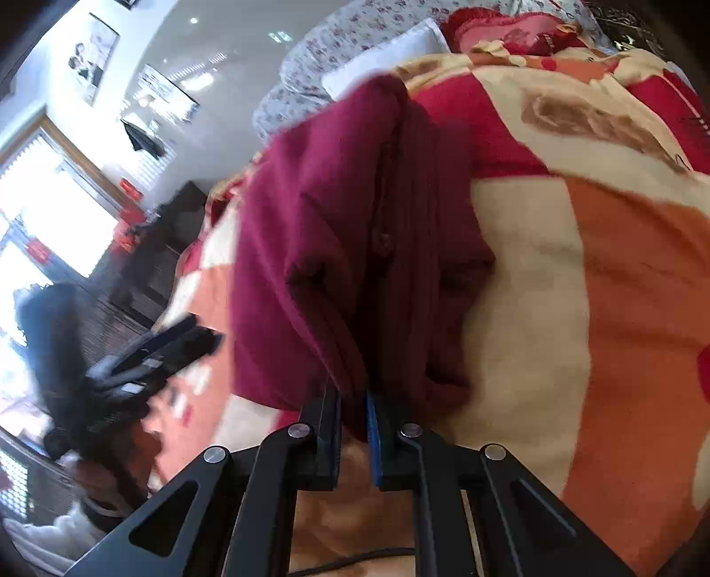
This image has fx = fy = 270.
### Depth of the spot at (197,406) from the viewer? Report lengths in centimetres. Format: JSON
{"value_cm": 27.4}

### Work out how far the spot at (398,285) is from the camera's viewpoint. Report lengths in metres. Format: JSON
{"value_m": 0.107}

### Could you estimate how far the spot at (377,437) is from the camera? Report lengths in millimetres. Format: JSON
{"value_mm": 76}

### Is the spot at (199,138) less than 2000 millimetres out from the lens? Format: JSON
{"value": true}

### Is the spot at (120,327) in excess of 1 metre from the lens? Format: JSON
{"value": true}

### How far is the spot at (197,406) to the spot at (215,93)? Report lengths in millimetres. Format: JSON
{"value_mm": 1531}

